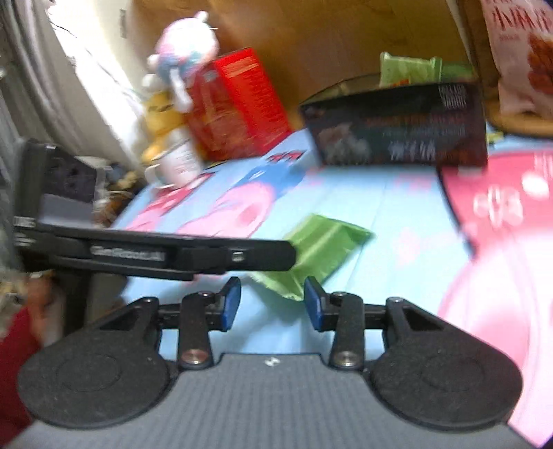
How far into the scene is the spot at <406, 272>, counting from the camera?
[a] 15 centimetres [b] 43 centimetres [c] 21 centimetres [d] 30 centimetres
a

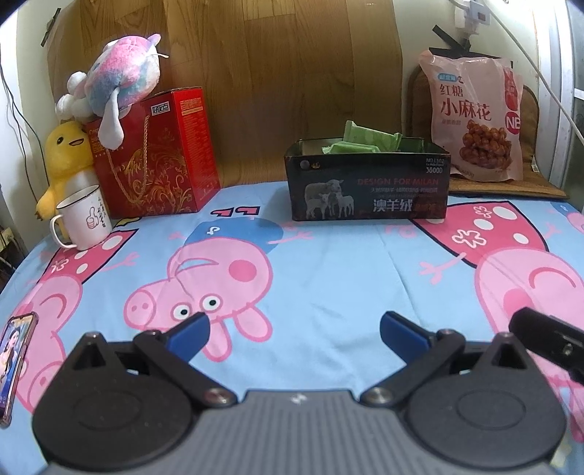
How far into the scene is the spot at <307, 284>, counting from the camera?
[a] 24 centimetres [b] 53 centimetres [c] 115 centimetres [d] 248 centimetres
a

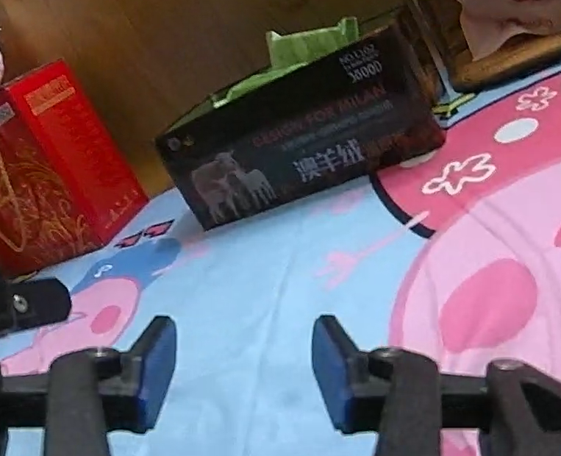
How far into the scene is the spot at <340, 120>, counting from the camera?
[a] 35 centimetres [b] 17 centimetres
a

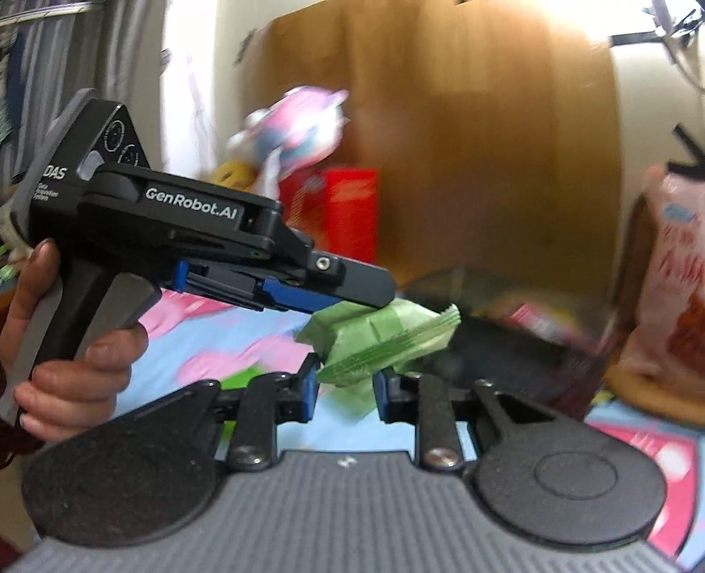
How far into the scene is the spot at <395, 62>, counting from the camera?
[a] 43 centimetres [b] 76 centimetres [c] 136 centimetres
a

